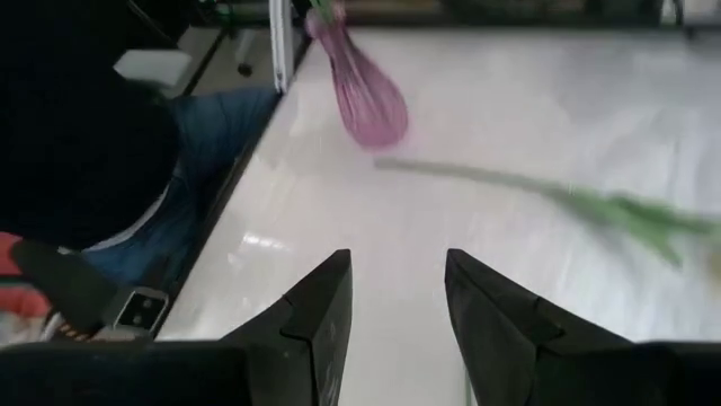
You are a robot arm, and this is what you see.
Prompt: Can you measure the point at column 573, row 74 to the green stem at column 586, row 205, in m?
Response: 0.140 m.

Prompt: The green stem at column 586, row 205 is how far from the camera, in m?
Response: 0.297 m.

Prompt: Camera distance of the point at column 223, row 149, in m?
Response: 0.892 m.

Prompt: The point at column 49, row 73 and the point at column 215, row 184: distance, in m?
Response: 0.389 m.

Prompt: From the camera, how far is the point at column 573, row 74, in m?
Response: 0.352 m.

Prompt: What's the z-distance of the point at column 215, row 184 from the camera, in m?
Response: 0.906 m.

